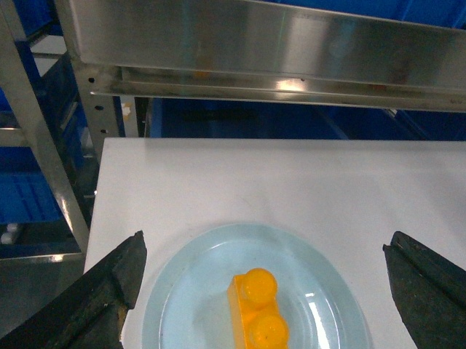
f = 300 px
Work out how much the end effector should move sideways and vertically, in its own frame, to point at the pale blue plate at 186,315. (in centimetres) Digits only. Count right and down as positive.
-5.1, 14.9
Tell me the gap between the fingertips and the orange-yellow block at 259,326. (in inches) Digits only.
4.8
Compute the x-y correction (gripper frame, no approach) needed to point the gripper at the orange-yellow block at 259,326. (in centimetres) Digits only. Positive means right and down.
0.5, 11.4
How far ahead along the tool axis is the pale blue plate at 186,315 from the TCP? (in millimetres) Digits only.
77
